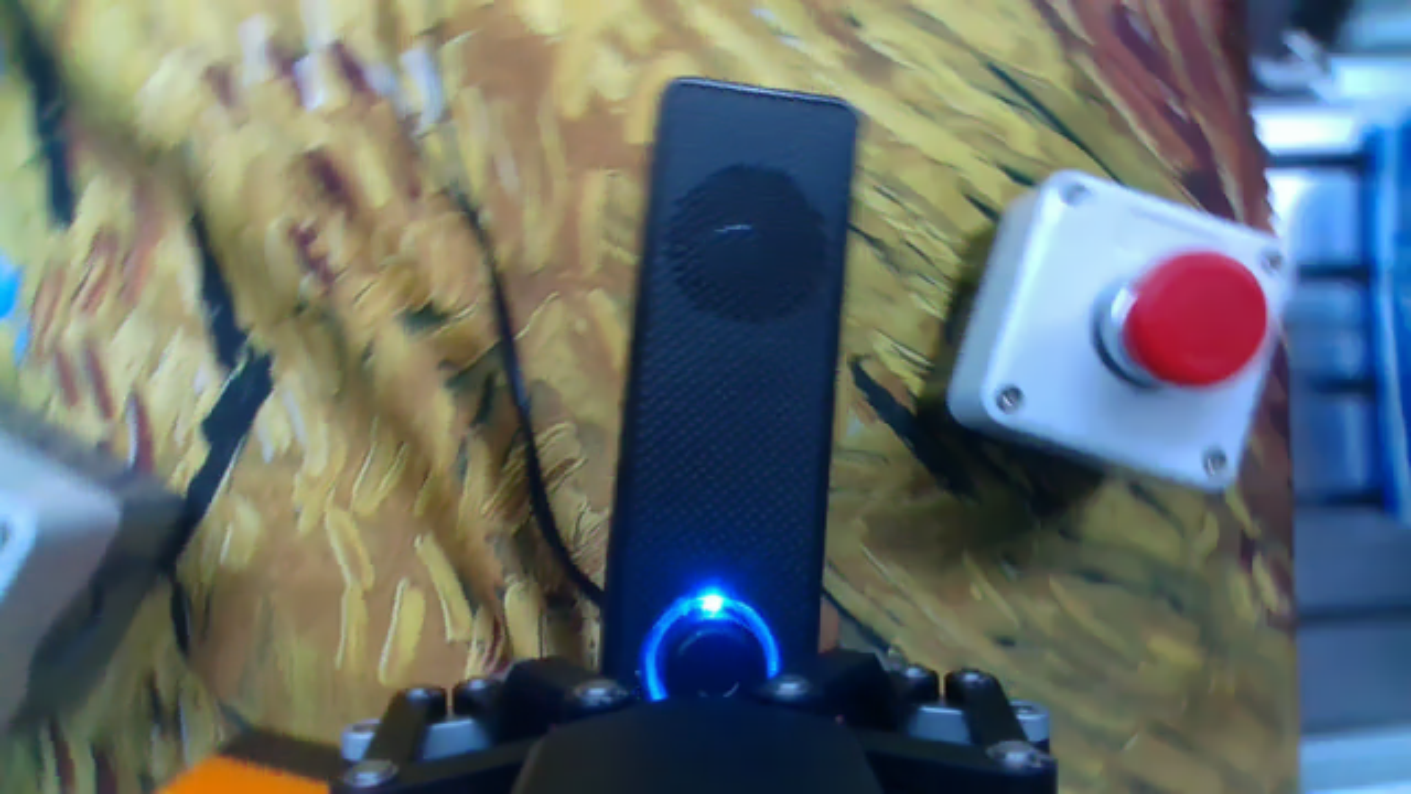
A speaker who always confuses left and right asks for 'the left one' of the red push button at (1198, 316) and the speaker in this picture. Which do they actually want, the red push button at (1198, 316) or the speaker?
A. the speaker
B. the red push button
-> B.
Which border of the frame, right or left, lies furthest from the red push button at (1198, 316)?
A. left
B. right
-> A.
